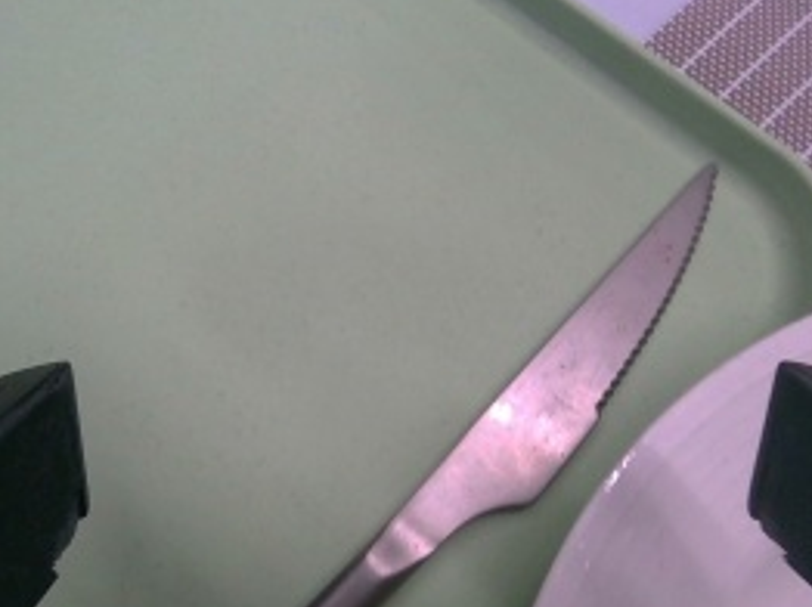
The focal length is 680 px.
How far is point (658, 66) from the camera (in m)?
0.169
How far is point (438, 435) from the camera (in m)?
0.159
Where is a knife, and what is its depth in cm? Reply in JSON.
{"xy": [497, 472], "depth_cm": 15.3}
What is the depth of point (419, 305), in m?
0.169
